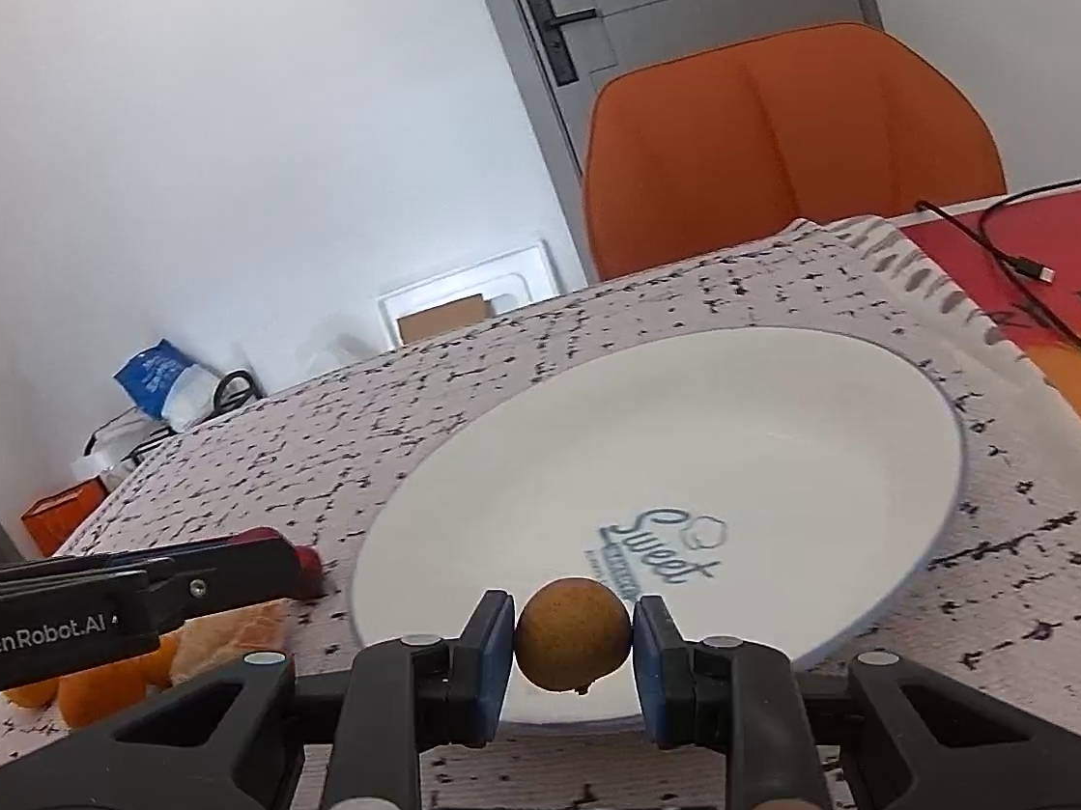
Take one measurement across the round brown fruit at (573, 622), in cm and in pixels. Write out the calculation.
True size ~ 2.0 cm
Endpoints: (573, 578), (573, 691)
Size in the image = 691 - 578 = 113 px
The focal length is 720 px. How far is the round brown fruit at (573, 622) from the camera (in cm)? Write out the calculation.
Distance from the camera = focal length * true size / size in the image = 720 * 2.0 / 113 = 12.7 cm
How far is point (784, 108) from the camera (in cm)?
74.3
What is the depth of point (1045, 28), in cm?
78.4
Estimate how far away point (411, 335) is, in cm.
181.5
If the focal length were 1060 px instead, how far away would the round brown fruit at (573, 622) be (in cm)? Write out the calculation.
Distance from the camera = focal length * true size / size in the image = 1060 * 2.0 / 113 = 18.8 cm
